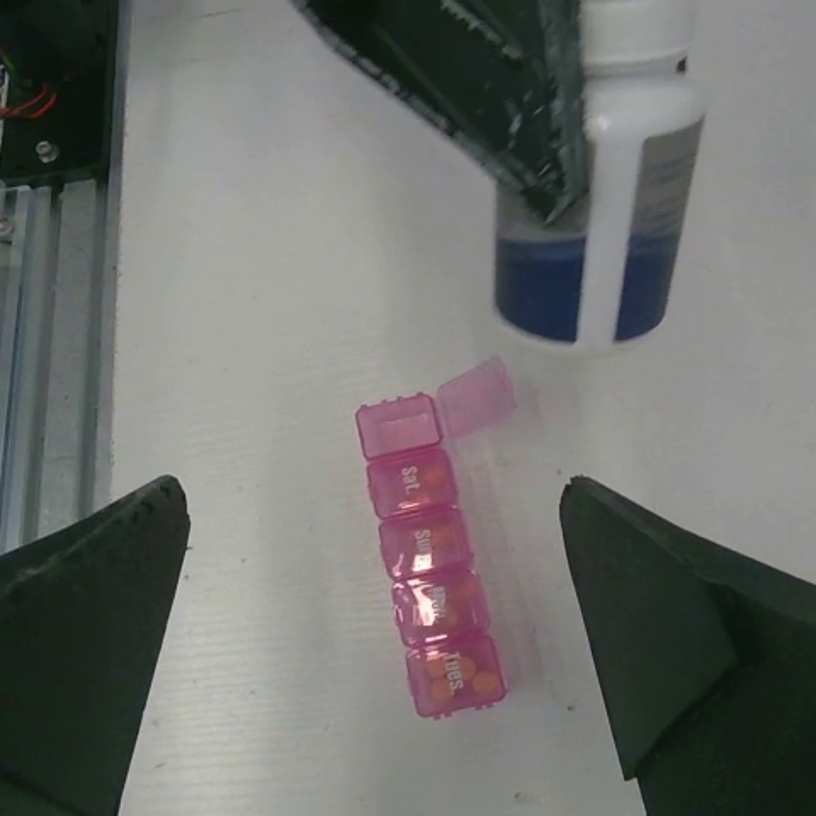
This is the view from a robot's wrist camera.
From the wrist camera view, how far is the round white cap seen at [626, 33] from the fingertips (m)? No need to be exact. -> 0.11 meters
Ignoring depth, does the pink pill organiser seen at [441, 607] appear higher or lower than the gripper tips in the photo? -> lower
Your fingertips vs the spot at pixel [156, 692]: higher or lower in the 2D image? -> higher
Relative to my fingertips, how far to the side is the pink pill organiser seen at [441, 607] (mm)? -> 27 millimeters to the right
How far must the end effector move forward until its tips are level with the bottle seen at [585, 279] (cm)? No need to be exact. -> 5 centimeters
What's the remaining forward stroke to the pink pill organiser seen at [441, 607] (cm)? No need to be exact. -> 4 centimeters
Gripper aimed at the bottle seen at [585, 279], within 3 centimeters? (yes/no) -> no
